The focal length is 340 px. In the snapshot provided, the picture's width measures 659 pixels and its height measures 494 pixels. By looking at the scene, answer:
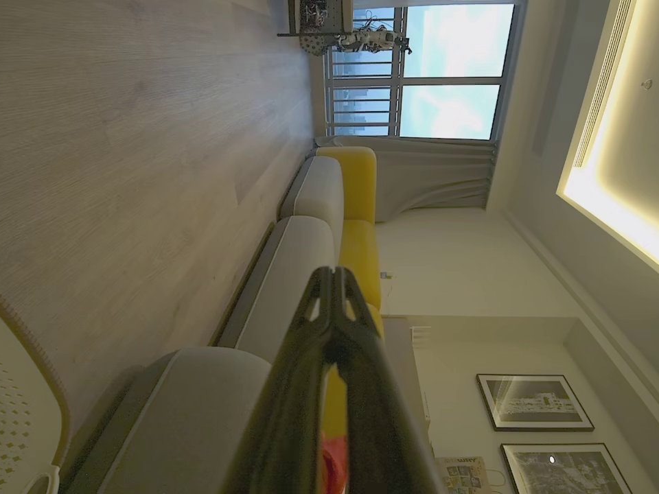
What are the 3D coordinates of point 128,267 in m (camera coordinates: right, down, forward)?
(-0.443, 0.045, 0.748)

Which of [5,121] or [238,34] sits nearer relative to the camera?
[5,121]

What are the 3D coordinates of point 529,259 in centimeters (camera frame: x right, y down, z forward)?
(191.9, 11.5, 314.9)

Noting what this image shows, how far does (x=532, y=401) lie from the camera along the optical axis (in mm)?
2220

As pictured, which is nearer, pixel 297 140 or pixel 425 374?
pixel 425 374

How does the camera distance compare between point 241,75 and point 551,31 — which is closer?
point 241,75

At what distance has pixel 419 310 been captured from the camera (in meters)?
2.564

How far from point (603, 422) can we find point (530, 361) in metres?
0.559

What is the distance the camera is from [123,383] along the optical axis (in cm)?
73.4

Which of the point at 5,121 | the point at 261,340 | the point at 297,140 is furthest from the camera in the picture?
the point at 297,140

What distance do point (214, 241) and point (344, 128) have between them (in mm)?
3086

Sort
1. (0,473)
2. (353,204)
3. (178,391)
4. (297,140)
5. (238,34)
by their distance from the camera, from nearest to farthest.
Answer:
(0,473)
(178,391)
(238,34)
(297,140)
(353,204)

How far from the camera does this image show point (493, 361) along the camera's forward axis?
250.3cm

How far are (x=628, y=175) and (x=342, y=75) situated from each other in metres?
2.817

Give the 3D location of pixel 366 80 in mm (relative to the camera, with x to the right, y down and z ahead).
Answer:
(400, -1852, 3641)

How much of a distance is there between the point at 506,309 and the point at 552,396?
66.1 cm

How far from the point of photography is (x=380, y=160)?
3745 mm

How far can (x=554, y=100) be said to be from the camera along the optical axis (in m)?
3.191

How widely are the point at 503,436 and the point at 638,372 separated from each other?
998 mm

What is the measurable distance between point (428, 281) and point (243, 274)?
1848mm

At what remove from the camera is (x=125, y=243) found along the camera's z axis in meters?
0.736

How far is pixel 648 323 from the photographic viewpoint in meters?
2.129

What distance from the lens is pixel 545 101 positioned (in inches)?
130.65
